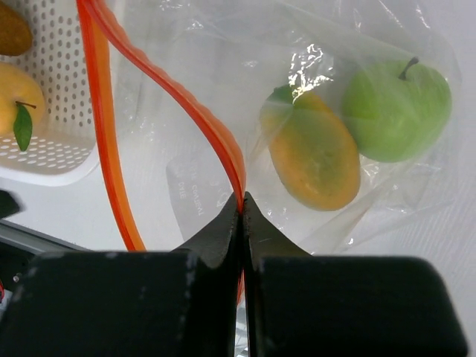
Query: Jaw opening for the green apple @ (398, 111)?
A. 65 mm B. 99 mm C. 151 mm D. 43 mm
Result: B
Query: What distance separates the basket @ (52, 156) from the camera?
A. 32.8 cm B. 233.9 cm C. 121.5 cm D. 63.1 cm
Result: A
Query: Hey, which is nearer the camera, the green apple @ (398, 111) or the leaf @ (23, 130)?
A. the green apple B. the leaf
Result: A
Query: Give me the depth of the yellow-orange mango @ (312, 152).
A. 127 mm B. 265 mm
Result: B
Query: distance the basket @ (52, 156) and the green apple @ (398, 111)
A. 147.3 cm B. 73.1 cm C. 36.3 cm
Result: C
